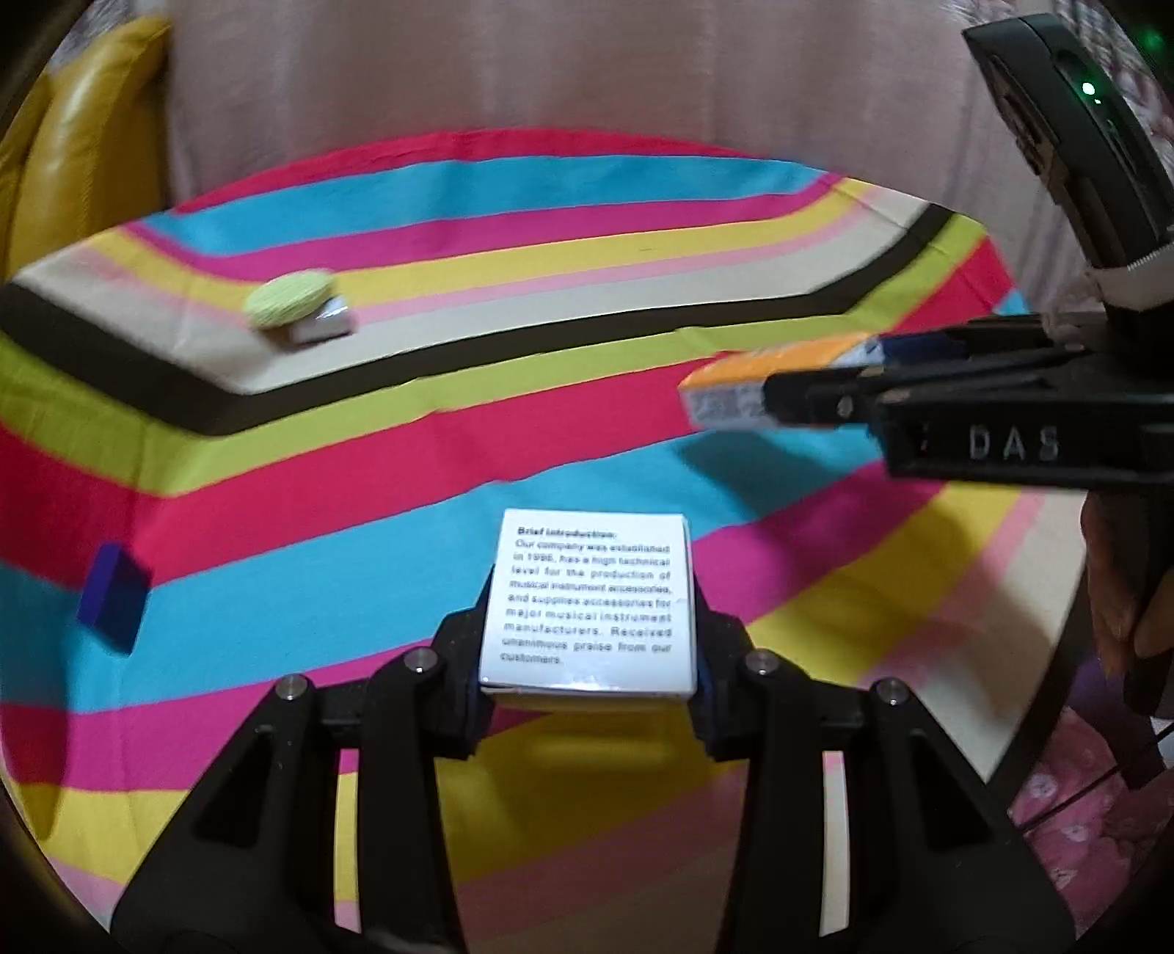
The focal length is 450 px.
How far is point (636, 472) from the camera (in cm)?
22.6
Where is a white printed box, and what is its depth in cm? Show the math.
Position in the image: (587, 599)
Opposite edges: (489, 602), (695, 608)
Span in pixels = √((695 − 489)² + (608 − 602)²) = 206 px
Actual span ≈ 4.0 cm
Depth = focal length × actual span / span in pixels = 450 × 4.0 / 206 = 8.7 cm
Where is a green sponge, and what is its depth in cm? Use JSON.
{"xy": [287, 296], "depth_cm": 27.1}
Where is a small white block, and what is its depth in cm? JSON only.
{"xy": [322, 326], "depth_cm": 29.6}
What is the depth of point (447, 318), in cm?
34.6
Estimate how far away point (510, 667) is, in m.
0.08
